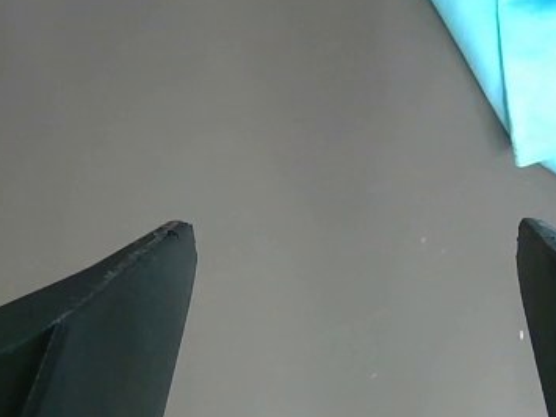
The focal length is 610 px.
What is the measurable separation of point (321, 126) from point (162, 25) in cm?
10.1

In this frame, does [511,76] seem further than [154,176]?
Yes

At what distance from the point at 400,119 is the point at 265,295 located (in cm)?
12.8

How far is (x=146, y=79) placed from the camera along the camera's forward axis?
284 millimetres

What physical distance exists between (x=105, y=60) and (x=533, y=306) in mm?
213

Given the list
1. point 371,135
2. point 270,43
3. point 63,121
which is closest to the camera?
point 63,121

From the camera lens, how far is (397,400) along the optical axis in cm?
41.5

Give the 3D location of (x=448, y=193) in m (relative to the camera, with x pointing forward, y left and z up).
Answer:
(0.390, -0.111, 0.010)

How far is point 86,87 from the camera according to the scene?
274 mm

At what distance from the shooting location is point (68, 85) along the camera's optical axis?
0.270 metres

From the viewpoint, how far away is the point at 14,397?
0.259 ft

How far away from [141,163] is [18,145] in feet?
0.172

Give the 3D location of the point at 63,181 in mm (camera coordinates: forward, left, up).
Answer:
(280, 93, 13)

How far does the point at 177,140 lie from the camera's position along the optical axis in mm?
299

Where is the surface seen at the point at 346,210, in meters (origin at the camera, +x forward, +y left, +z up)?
(0.355, -0.040, -0.001)

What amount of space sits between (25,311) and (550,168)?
396 mm

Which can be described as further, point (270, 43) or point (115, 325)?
point (270, 43)

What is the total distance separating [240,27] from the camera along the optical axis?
297 millimetres

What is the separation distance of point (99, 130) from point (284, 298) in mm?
138

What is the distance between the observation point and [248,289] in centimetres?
33.8

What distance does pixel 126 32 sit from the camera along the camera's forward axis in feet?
0.902

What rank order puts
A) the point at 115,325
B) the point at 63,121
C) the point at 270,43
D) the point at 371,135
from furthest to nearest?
the point at 371,135 > the point at 270,43 > the point at 63,121 > the point at 115,325

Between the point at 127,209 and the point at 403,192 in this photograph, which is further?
the point at 403,192
